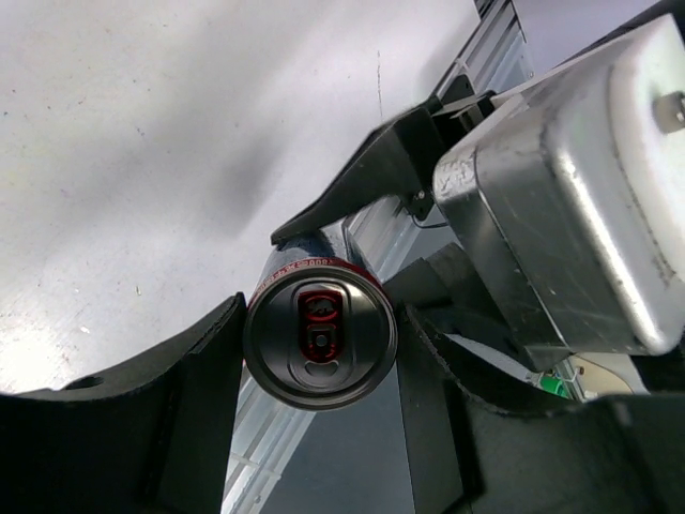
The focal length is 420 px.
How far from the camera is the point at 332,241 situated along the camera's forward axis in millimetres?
165

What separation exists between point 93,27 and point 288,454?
36.6 cm

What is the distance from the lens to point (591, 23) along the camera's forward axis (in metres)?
0.58

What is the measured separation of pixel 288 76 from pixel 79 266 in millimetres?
223

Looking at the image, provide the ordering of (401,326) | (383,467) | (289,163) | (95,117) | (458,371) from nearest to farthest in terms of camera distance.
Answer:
(458,371) < (401,326) < (95,117) < (289,163) < (383,467)

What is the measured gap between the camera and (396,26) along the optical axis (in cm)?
44.9

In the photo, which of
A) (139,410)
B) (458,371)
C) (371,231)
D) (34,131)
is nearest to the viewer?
(139,410)

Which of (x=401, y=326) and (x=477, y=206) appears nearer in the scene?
(x=477, y=206)

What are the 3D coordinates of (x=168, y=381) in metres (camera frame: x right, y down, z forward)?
(-0.032, 0.023, 0.078)

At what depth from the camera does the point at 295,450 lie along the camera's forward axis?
0.40 metres

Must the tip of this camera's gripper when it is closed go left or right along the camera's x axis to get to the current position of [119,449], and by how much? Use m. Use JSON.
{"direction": "left", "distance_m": 0.026}

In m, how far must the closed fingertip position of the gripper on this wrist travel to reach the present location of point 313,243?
0.03

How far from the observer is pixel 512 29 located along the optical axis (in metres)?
0.62

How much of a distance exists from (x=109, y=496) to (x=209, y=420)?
0.04 m

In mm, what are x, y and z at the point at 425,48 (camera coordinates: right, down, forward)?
(98, -246, 485)

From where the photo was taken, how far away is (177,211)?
0.996 feet

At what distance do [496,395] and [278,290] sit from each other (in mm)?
80

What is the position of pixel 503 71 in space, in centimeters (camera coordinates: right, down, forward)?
(23.9, -27.7, 61.1)

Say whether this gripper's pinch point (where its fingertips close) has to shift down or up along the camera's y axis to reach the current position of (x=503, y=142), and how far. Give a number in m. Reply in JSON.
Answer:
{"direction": "up", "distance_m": 0.035}

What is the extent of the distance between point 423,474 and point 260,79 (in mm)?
326

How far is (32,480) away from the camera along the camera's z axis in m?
0.05

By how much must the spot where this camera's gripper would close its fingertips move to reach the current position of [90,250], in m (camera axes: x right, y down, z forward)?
(-0.155, -0.024, 0.118)

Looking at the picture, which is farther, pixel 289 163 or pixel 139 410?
pixel 289 163

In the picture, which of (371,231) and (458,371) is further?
(371,231)

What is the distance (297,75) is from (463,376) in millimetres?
344

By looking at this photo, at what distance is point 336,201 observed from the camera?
164 millimetres

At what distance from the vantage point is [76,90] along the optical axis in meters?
0.26
